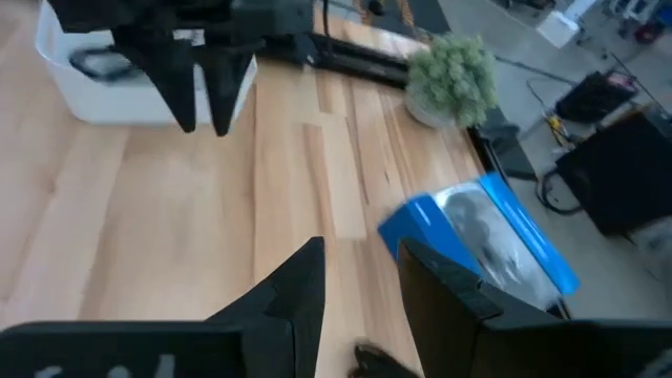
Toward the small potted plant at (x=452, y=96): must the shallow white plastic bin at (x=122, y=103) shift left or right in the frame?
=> Right
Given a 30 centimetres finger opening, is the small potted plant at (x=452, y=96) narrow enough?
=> Yes
